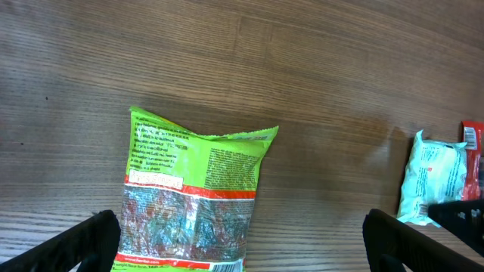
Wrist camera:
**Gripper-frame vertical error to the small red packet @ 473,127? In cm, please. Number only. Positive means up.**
-7.6

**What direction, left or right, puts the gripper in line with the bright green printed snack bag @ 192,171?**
left

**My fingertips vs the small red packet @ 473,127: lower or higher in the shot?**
Lower.

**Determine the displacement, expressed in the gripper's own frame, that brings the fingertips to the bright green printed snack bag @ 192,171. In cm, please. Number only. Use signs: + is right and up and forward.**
[-4.6, -5.7, +12.0]

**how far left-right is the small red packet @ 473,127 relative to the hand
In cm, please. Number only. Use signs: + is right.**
+34.6

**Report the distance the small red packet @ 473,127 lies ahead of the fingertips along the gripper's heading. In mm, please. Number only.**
264

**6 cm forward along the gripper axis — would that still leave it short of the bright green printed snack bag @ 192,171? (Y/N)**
Y.

